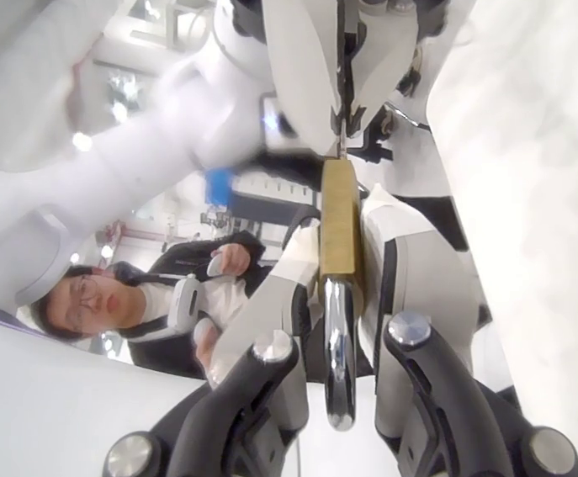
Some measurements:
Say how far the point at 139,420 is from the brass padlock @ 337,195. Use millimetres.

298

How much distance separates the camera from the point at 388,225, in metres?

0.096

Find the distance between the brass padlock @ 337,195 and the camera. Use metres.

0.110

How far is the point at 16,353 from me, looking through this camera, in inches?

13.2

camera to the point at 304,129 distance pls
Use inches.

5.1

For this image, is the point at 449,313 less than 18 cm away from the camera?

Yes.

